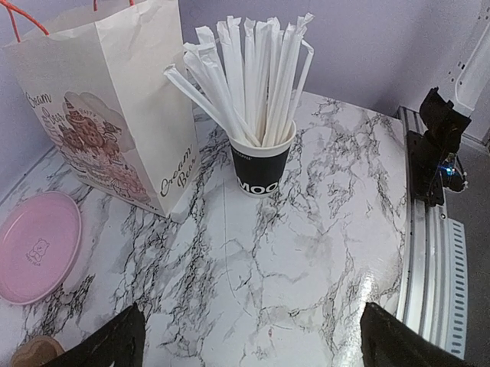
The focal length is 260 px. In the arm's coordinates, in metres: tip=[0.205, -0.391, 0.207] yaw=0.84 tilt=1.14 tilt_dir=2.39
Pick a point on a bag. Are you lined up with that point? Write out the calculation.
Bag: pixel (89, 68)
Where the gripper would land if lowered straight down: (248, 354)
Gap right in the picture ≈ -0.140 m
Gap up in the picture ≈ 0.179 m
Picture right, in the arm's axes = (cos(yaw), sin(yaw)) = (cos(0.84), sin(0.84)) = (0.667, 0.745)
Picture up, in the arm's axes = (-sin(yaw), cos(yaw)) = (-0.745, 0.667)
Move = gap right × picture right + gap up × picture up = -0.140 × (0.667, 0.745) + 0.179 × (-0.745, 0.667) = (-0.227, 0.015) m
Target = tip + move = (0.205, -0.391) + (-0.227, 0.015) = (-0.022, -0.376) m
Distance to move = √((-0.227)² + 0.015²) = 0.227 m
Lined up (within 0.02 m)? 0.227 ≥ 0.02, so no
